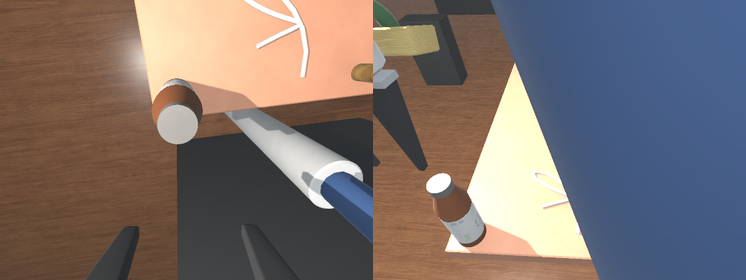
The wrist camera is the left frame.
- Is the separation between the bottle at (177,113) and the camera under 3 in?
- nope
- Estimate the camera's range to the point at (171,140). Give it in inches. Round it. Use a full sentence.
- The point at (171,140) appears at a camera distance of 6 in.
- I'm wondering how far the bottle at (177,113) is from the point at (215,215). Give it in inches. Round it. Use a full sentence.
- The 3D distance between the point at (215,215) and the bottle at (177,113) comes to 19 in.
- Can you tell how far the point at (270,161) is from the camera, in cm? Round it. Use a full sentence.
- The point at (270,161) is at a depth of 79 cm.
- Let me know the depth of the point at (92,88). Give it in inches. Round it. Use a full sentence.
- The point at (92,88) has a depth from the camera of 40 in.
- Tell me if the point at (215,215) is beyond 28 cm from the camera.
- yep
